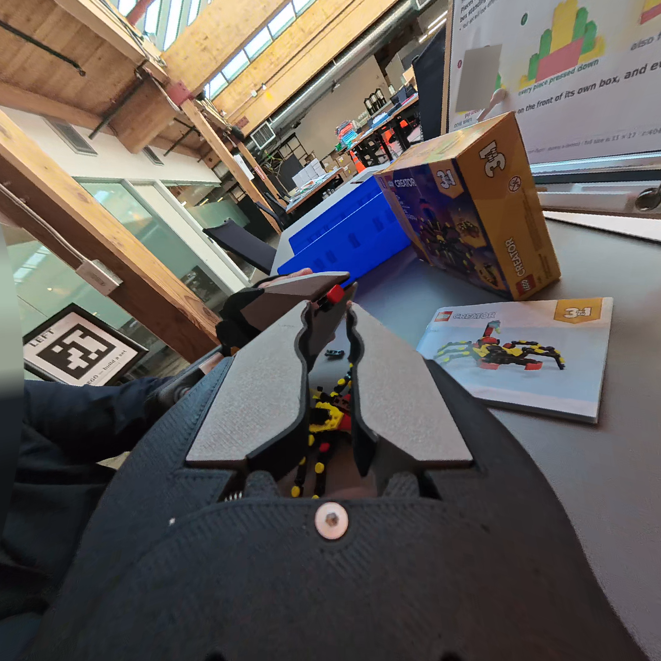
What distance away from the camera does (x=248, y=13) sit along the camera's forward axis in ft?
12.43

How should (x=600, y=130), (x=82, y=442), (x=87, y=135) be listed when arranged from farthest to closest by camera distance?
(x=87, y=135)
(x=82, y=442)
(x=600, y=130)

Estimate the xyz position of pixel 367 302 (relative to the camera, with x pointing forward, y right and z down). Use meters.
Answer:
(0.421, 0.057, -0.043)

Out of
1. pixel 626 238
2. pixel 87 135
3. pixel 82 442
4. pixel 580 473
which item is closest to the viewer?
pixel 580 473

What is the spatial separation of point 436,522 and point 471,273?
283 millimetres

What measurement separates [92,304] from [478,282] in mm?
3710

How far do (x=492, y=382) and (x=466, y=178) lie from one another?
0.484 feet

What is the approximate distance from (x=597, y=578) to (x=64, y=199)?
136.8 cm

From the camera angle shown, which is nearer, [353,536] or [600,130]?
[353,536]

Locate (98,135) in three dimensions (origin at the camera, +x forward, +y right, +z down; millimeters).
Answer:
(3864, -3235, -2717)

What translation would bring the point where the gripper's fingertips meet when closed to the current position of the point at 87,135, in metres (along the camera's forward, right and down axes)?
(3.499, -3.194, -2.554)

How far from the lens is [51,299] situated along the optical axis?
2.50m

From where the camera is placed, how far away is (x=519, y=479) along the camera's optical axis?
0.06 meters

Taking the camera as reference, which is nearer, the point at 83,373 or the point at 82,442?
the point at 82,442

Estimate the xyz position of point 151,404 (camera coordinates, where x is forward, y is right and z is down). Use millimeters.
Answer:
(202, -130, 53)

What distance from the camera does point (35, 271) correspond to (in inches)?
99.09

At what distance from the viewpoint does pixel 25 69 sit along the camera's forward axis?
2.88 meters

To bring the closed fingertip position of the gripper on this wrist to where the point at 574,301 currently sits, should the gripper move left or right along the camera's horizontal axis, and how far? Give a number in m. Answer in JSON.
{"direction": "right", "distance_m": 0.188}

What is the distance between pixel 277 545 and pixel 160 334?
130.0cm

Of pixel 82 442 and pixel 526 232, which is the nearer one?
pixel 526 232

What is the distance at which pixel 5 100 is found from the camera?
9.190 feet

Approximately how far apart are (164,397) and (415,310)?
10.60 inches

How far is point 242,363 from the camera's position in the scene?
9.2 centimetres

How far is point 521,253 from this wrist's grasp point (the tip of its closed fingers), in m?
0.18

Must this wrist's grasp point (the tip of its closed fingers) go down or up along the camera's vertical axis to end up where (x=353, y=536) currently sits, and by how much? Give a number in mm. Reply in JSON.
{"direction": "down", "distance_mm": 50}

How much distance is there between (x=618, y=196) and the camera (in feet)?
0.54

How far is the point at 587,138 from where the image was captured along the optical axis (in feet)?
0.63
